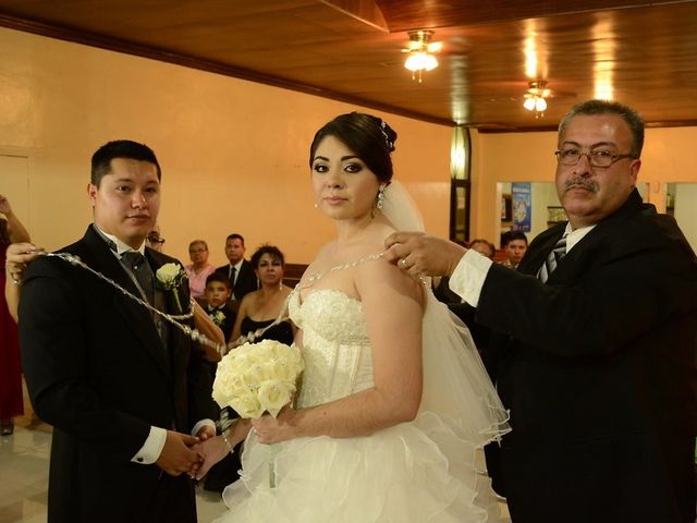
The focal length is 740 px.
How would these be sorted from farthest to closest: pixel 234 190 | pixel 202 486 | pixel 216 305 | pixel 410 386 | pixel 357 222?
pixel 234 190 → pixel 216 305 → pixel 202 486 → pixel 357 222 → pixel 410 386

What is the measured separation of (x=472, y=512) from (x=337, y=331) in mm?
615

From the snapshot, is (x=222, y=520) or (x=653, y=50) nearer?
(x=222, y=520)

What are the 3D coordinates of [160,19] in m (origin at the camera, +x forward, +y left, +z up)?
(7.02, 1.79, 2.31)

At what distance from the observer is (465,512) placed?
2.00m

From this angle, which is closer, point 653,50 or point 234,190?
point 653,50

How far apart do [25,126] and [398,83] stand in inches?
209

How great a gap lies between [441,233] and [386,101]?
12.8ft

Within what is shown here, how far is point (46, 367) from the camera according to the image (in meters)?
2.06

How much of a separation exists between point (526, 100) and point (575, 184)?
9320 mm

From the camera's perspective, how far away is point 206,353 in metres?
2.64

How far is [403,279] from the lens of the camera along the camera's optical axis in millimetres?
1926

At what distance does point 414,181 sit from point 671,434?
12.1 m

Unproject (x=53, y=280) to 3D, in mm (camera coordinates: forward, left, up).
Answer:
(2086, 836, -54)

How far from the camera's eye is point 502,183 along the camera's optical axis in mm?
16312

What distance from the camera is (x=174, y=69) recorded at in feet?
28.1

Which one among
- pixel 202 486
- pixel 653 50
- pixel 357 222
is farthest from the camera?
pixel 653 50

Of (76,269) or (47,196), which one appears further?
(47,196)

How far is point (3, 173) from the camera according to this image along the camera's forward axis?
680 centimetres

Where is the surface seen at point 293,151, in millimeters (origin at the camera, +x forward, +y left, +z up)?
(10508, 786, 1564)

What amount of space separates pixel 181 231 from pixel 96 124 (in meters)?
1.65

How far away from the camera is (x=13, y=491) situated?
4.80m

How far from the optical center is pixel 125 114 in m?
8.00
